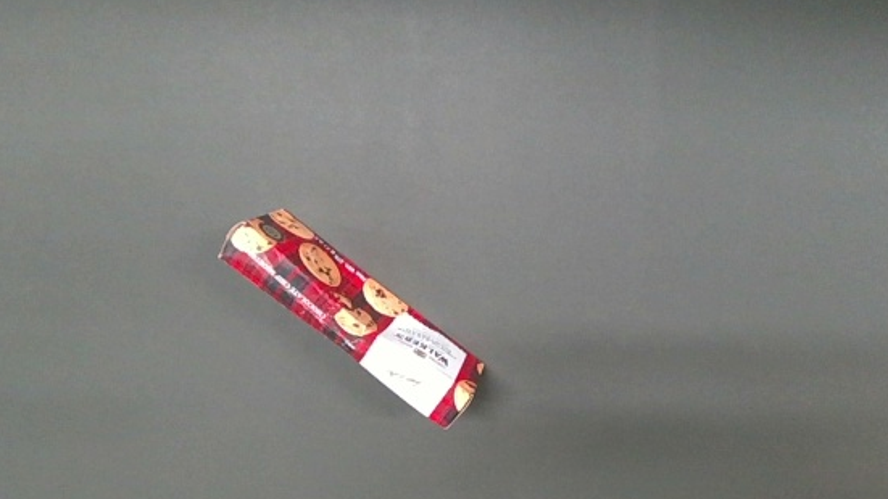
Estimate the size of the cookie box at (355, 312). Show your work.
Physical span ≈ 24.5 cm
Edge pixels: (240, 223), (469, 401)
Apparent span = √((469 − 240)² + (401 − 223)²) = 290 px
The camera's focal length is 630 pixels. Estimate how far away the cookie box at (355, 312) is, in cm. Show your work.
Depth = focal length × physical span / apparent span = 630 × 24.5 / 290 = 53.2 cm
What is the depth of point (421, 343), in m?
0.527
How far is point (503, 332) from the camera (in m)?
0.575
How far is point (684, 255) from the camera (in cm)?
55.8
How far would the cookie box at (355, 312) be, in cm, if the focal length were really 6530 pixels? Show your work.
Depth = focal length × physical span / apparent span = 6530 × 24.5 / 290 = 551.7 cm
